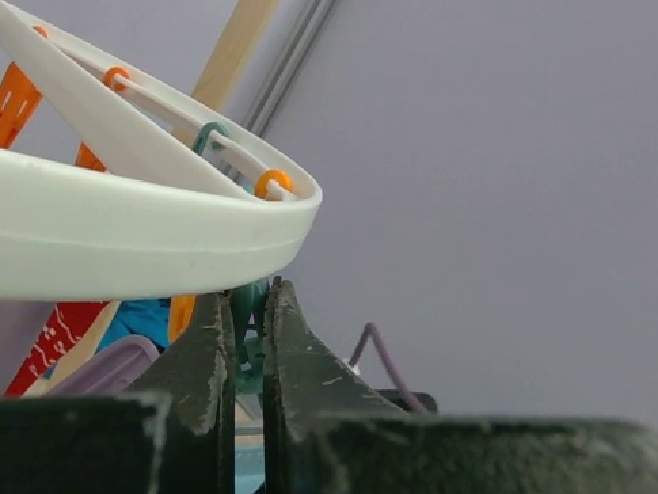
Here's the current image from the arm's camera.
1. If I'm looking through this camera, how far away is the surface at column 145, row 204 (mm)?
91
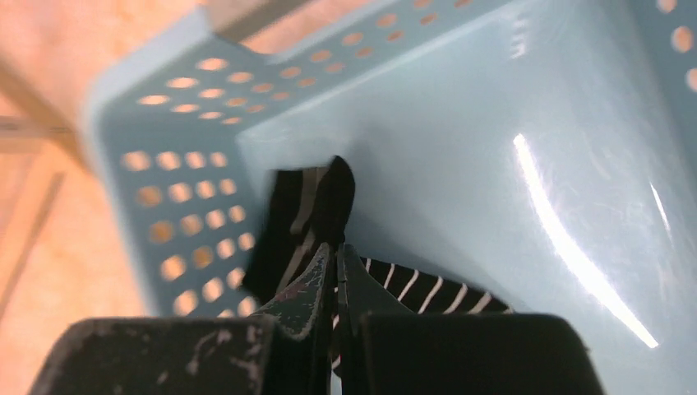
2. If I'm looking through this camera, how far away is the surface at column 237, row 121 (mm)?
181
